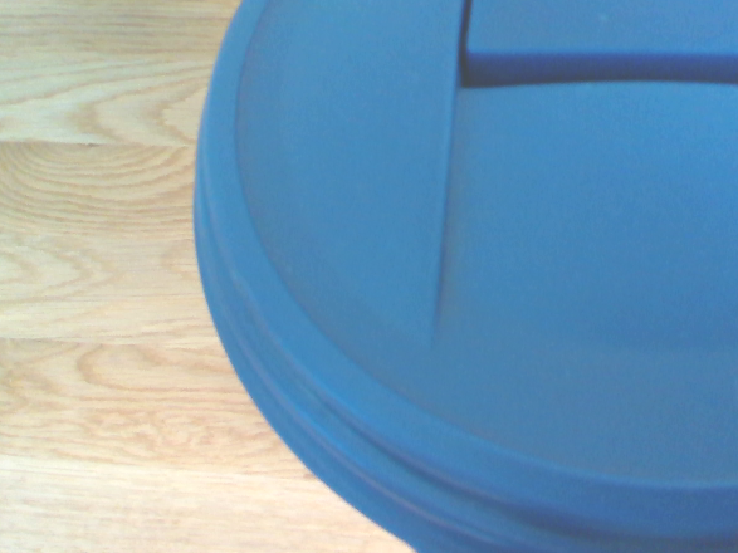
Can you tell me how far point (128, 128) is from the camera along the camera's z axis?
0.37m

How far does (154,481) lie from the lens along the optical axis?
0.31 m

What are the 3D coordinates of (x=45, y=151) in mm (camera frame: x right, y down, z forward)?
(-156, -61, 373)

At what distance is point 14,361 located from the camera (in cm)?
33.3

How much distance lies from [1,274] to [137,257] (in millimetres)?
63

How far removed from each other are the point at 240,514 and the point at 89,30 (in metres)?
0.26

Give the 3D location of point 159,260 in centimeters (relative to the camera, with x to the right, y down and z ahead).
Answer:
(-9.4, -0.7, 34.3)

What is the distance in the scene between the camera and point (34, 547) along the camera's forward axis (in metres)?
0.30

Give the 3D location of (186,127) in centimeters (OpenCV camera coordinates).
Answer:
(-8.8, -7.2, 36.8)

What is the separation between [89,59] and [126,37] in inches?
0.85

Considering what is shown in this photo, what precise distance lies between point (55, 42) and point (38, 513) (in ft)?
0.77

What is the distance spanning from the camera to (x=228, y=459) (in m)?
0.31

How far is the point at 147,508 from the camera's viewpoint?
0.991 ft

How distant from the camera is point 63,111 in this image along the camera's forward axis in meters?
0.38

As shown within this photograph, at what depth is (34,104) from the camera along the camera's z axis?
1.260 feet

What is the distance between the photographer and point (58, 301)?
1.120 feet

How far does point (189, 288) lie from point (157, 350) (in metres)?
0.03

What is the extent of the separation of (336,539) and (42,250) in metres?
0.19
